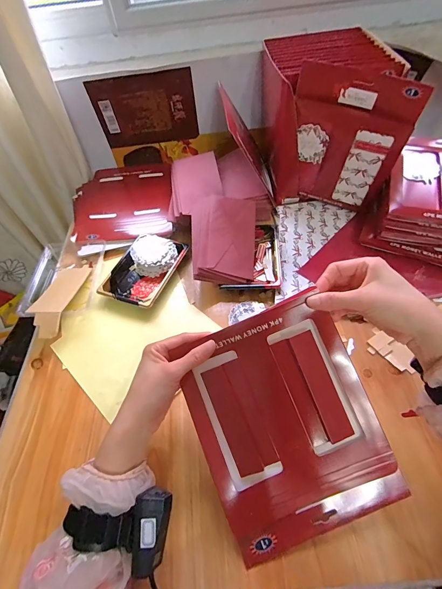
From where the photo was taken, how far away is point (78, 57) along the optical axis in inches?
27.36

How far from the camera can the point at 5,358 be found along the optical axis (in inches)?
36.05

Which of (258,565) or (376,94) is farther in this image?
(376,94)

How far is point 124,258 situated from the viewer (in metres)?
0.606

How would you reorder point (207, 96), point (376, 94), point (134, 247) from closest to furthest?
point (376, 94) → point (134, 247) → point (207, 96)

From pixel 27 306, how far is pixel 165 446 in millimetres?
341

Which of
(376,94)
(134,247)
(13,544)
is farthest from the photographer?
(134,247)

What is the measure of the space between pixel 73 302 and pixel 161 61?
0.547m

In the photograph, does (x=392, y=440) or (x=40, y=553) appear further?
(x=392, y=440)

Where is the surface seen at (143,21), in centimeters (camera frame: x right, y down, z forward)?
(-16.5, -57.9, 64.7)

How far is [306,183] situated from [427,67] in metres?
0.351

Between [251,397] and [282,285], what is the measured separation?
23.3 cm

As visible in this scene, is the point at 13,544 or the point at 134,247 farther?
the point at 134,247

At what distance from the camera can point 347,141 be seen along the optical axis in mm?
540

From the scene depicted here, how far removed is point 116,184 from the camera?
75.4 centimetres

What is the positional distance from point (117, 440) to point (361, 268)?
32.2 cm

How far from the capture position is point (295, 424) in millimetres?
352

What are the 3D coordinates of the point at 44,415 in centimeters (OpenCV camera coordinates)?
(-25.7, 17.7, 44.4)

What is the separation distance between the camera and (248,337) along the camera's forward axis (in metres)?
0.363

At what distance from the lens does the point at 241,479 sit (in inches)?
13.57

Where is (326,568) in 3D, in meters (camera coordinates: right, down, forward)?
(0.110, 0.285, 0.318)

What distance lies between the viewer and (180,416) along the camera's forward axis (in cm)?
42.1

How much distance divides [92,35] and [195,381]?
2.554 feet
